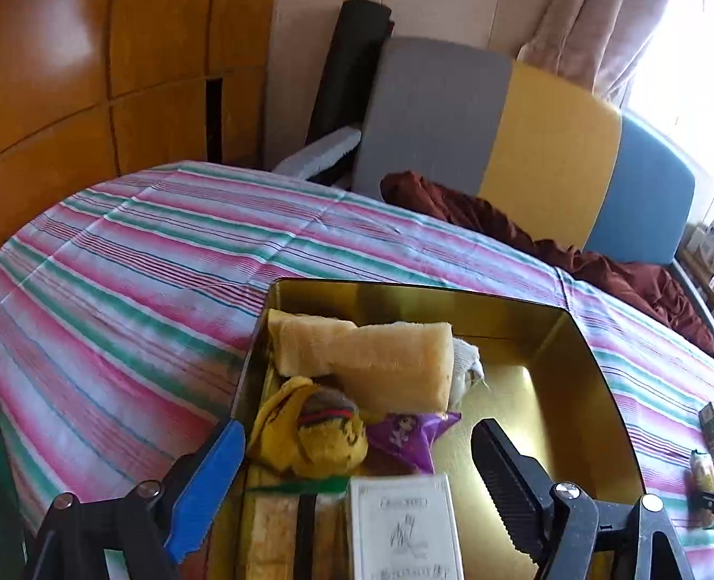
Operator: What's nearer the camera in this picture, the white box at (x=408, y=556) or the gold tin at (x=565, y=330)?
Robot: white box
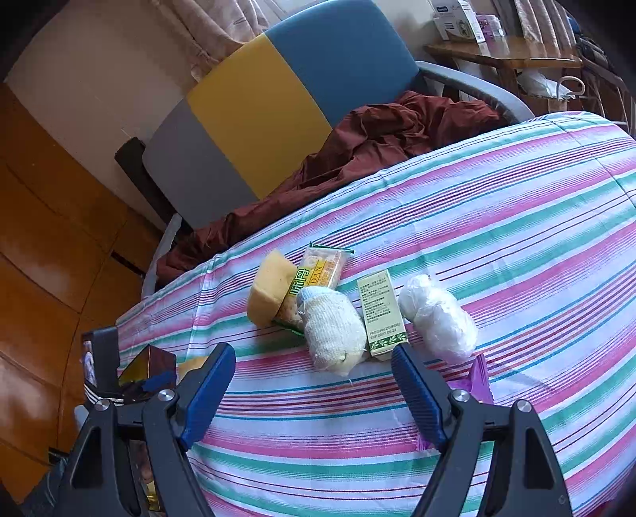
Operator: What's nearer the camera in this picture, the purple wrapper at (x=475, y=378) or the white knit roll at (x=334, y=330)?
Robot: purple wrapper
